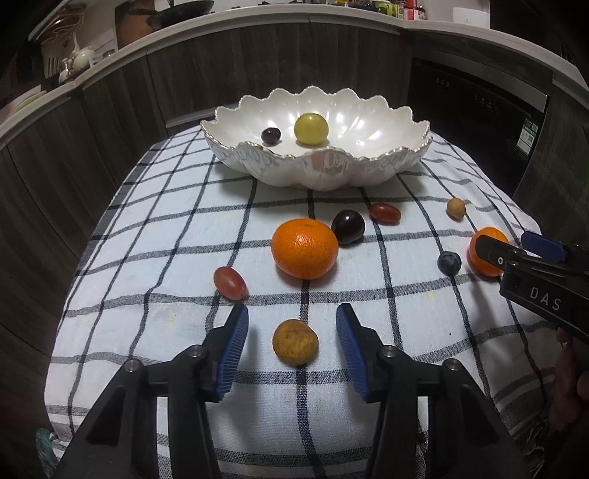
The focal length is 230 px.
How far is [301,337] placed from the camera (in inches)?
4.44

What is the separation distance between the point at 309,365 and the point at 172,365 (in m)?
0.082

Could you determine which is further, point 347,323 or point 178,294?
point 178,294

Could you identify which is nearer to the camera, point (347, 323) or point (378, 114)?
point (347, 323)

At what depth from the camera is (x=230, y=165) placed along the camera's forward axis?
213 millimetres

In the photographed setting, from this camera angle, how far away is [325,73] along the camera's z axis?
0.636 m

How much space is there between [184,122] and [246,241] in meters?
0.804

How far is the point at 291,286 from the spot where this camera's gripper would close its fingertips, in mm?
30

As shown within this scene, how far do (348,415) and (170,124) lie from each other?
98.0 cm

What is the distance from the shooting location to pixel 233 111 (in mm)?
283

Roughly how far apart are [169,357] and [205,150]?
299 mm

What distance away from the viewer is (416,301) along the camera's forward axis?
0.142m

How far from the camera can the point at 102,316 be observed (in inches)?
5.50

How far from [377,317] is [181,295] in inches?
5.58

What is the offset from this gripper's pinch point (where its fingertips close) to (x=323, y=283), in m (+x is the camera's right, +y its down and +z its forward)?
(0.023, -0.012, 0.028)

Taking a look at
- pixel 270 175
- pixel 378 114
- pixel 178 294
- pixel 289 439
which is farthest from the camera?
pixel 378 114

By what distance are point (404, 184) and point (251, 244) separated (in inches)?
7.38

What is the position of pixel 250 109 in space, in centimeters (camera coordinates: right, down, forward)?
(-6.5, -22.3, 30.3)

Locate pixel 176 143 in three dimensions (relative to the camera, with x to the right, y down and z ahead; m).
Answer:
(-0.215, -0.199, 0.347)

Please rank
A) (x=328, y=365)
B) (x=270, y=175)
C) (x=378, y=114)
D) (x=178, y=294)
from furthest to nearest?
1. (x=378, y=114)
2. (x=270, y=175)
3. (x=178, y=294)
4. (x=328, y=365)

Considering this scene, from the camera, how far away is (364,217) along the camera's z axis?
0.202 metres

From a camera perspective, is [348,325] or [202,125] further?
[202,125]

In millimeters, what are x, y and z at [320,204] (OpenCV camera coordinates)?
(28, -45, 216)

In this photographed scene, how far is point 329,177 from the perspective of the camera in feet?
0.568

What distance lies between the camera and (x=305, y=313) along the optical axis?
0.144m

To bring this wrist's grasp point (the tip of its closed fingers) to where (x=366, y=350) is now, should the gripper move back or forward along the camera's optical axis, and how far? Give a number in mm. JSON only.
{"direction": "back", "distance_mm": 58}

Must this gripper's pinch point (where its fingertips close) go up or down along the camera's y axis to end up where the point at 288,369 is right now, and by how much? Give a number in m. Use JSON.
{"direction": "down", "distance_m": 0.035}
